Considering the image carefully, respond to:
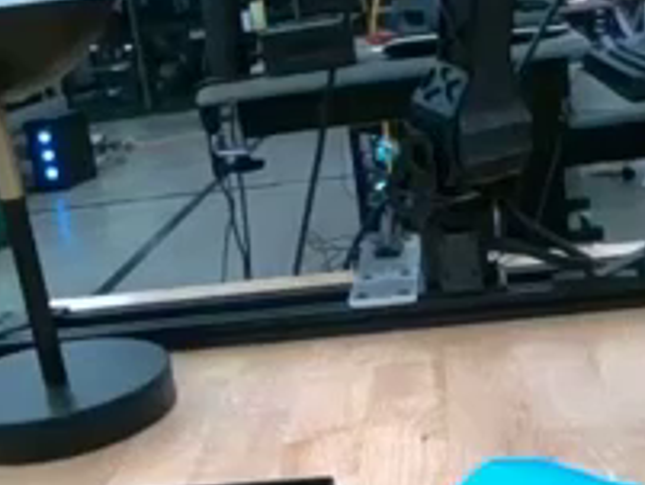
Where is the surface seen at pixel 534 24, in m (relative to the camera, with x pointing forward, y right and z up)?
(1.206, 0.239, 0.243)

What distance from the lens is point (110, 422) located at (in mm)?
628

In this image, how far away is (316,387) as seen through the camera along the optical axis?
675 millimetres

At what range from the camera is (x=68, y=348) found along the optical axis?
745 mm

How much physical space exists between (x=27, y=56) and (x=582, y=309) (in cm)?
41.5

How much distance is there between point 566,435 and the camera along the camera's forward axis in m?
0.554

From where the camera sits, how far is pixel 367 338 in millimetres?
754

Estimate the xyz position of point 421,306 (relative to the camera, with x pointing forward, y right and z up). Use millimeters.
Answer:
(766, 73, -48)

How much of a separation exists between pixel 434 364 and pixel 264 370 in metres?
0.121

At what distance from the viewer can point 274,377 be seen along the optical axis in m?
0.705

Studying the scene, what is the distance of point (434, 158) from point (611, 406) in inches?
9.16

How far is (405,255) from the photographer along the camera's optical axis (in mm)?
869

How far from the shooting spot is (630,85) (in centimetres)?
128.9

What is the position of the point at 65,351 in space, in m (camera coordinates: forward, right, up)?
(0.735, -0.182, -0.078)

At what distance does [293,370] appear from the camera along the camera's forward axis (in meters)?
0.715
